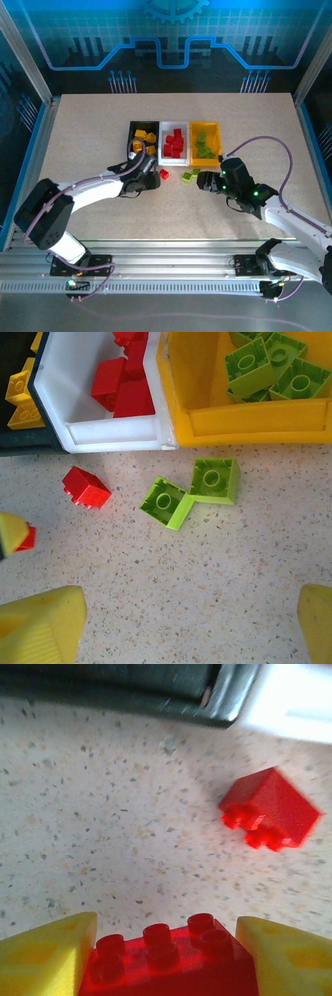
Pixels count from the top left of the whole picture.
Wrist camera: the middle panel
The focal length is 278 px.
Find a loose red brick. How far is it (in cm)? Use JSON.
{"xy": [86, 488], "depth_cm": 24.4}
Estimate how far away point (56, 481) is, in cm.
30.7
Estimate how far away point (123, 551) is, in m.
0.25
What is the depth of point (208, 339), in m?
0.24
